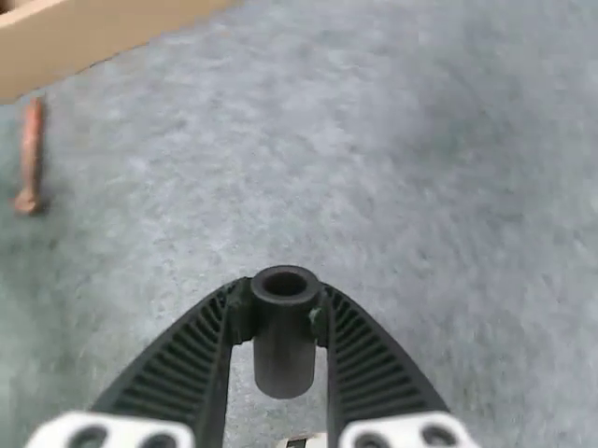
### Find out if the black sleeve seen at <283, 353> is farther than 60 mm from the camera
Yes.

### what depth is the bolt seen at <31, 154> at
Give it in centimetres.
28.0 cm.

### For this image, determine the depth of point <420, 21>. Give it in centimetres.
26.7 cm.

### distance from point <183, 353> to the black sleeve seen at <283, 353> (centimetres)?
3.9 cm.

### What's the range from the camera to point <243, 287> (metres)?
0.127 m.

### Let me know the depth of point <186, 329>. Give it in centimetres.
10.6 cm.

